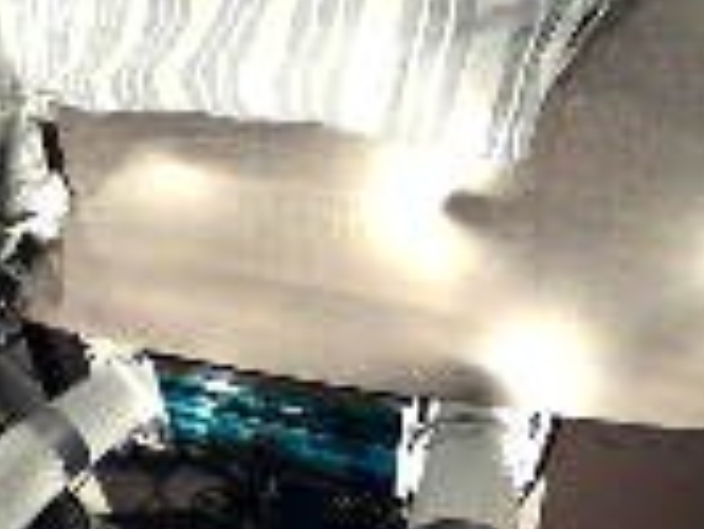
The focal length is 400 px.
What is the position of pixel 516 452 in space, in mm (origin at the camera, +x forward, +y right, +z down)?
(341, 161, 171)

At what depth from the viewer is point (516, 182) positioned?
0.222m

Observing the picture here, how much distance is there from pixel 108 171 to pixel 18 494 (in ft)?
1.109

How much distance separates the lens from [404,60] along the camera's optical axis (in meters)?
0.200

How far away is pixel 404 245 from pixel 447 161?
0.056 meters

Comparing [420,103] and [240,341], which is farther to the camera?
[240,341]

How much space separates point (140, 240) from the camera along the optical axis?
12.15 inches

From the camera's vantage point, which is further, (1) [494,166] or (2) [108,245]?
(2) [108,245]

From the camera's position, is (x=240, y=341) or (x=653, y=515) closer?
(x=240, y=341)

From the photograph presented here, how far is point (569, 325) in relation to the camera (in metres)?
0.232

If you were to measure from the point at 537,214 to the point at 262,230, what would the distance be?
17.5cm

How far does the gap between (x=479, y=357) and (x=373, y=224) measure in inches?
4.31

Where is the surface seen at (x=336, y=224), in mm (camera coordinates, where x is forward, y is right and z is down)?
(260, -10, -26)

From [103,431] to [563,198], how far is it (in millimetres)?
517

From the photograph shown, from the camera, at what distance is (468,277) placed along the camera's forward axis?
24.4 cm

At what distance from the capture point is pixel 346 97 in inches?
8.31

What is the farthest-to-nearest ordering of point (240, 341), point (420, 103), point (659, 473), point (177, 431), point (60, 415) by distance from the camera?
point (659, 473), point (177, 431), point (60, 415), point (240, 341), point (420, 103)

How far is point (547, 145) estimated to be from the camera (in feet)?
0.695

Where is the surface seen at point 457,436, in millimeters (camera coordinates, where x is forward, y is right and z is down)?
(345, 102, 156)

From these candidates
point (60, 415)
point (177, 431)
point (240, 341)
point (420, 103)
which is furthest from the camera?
point (177, 431)

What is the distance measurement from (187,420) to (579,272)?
48.6 centimetres

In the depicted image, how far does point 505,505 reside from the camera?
27.1 centimetres

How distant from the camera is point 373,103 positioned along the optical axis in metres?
0.209
